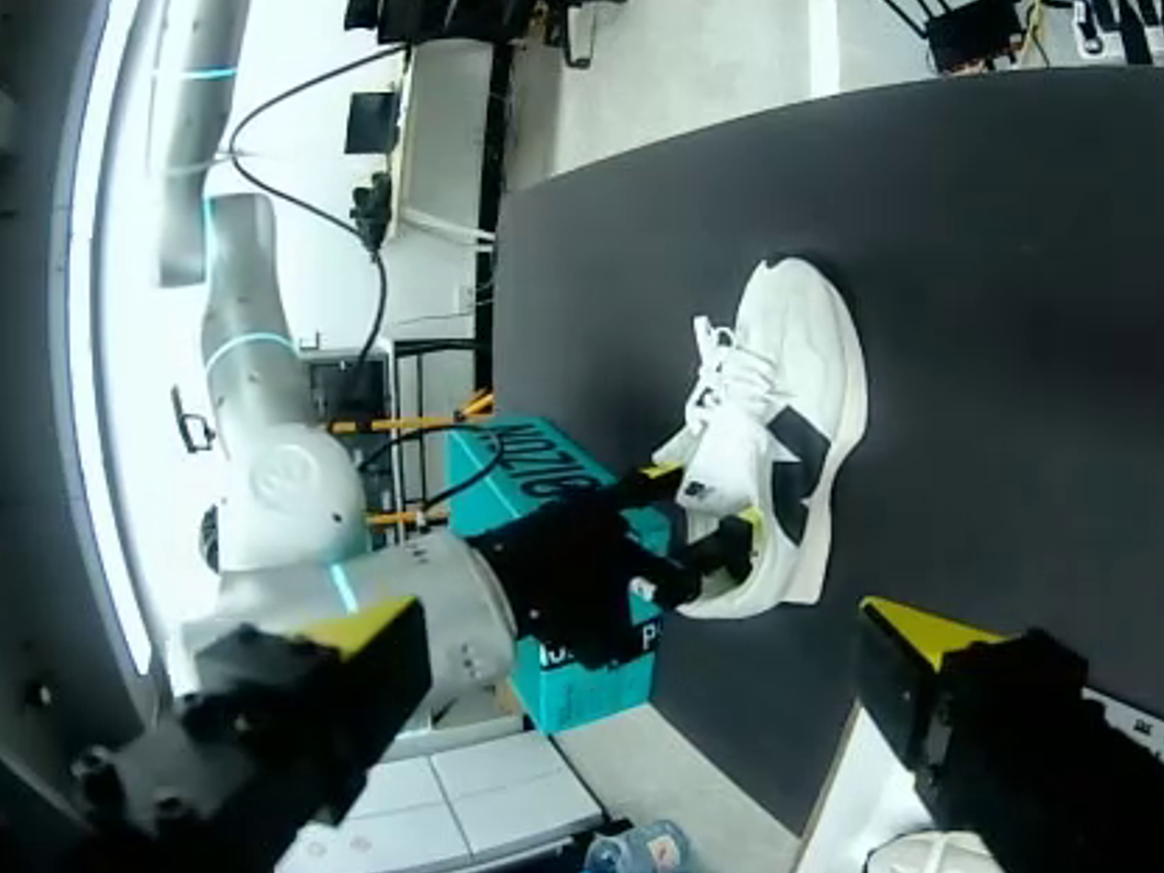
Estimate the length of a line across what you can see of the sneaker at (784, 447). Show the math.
Physical span ~ 12.1 cm
Edge pixels: (687, 422), (841, 463)
Span in the image = sqrt((841 - 687)**2 + (463 - 422)**2) = 159 px
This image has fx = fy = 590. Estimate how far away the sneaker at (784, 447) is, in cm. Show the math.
Depth = focal length * physical span / span in the image = 590 * 12.1 / 159 = 44.9 cm
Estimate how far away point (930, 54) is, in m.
0.914
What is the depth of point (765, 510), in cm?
41.4
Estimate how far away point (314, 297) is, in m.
2.864
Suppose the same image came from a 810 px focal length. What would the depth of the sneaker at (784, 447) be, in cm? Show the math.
Depth = focal length * physical span / span in the image = 810 * 12.1 / 159 = 61.6 cm
